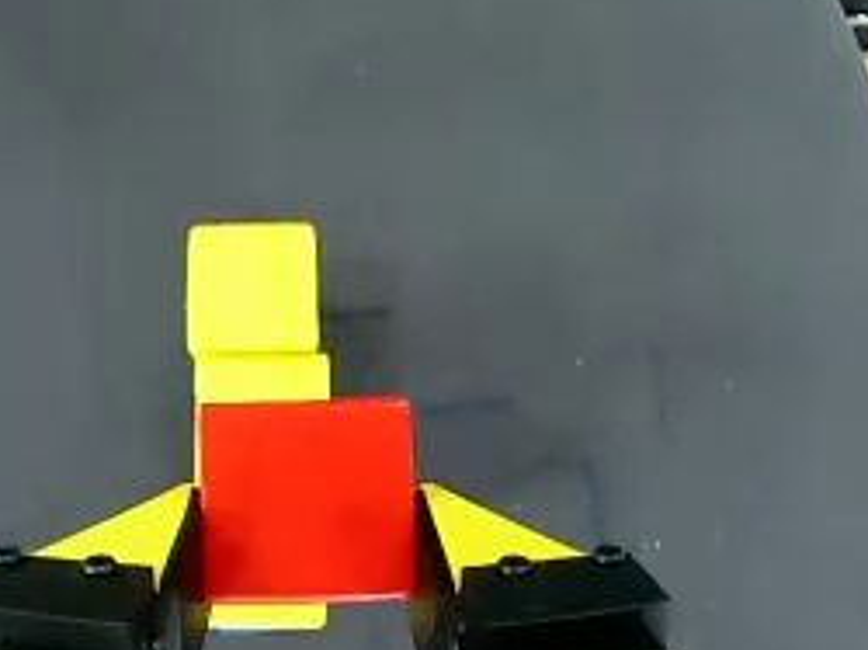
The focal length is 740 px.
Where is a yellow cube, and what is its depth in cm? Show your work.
Position in the image: (255, 272)
Endpoints: (189, 290), (317, 290)
Size in the image = 317 - 189 = 128 px
Real size: about 3.0 cm
Depth = focal length * real size / size in the image = 740 * 3.0 / 128 = 17.3 cm
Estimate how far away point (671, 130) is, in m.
0.294
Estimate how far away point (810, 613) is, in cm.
21.9
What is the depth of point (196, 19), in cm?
30.1
